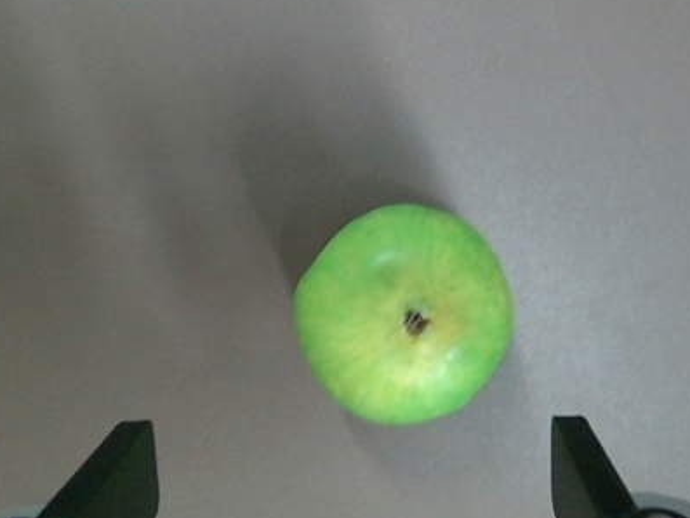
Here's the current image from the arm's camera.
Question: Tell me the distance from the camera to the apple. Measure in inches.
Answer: 8.5 in

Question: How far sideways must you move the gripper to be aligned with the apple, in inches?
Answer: 0.5 in right

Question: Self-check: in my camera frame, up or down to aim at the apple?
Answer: up

